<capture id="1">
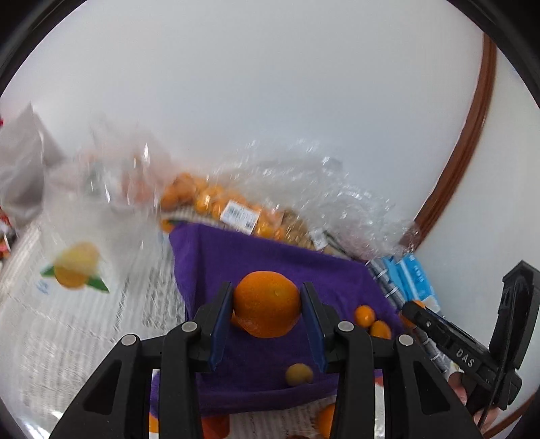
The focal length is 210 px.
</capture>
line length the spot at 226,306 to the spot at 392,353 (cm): 8.1
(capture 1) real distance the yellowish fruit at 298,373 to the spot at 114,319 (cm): 18.0
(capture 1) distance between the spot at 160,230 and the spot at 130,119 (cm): 23.5
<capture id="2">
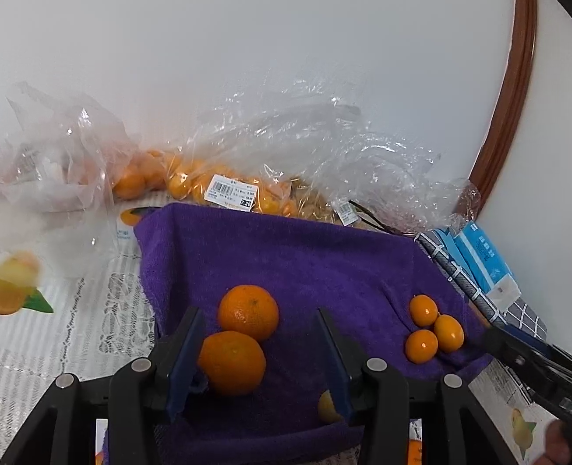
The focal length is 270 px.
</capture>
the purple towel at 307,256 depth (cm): 29.3
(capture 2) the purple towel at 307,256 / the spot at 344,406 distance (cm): 22.5
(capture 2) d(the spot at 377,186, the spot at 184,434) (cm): 45.2
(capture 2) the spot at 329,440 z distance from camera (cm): 10.8
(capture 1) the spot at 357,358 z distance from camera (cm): 5.9
